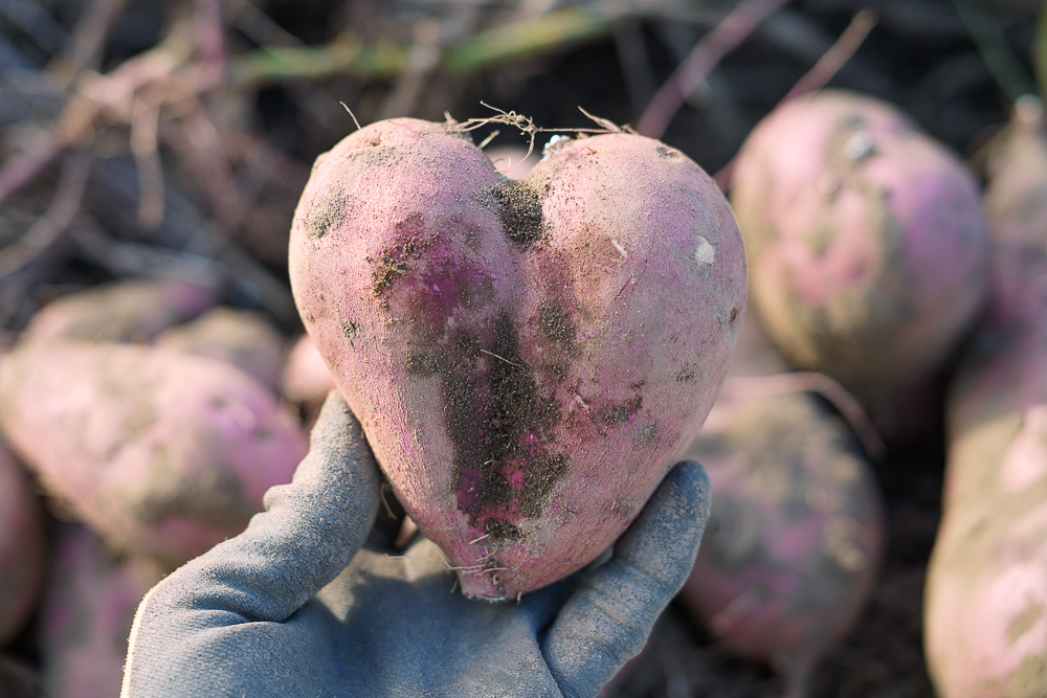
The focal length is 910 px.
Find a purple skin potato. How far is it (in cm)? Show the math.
Location: (520, 333)
Endpoints: (395, 119), (629, 521)
Apparent span = √((629 − 395)² + (521 − 119)²) = 465 px
Real span ≈ 11.8 cm
Distance from the camera = focal length × real span ÷ apparent span = 910 × 11.8 ÷ 465 = 23.1 cm
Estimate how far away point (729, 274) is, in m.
0.231
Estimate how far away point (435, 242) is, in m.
0.222
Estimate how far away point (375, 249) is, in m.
0.223
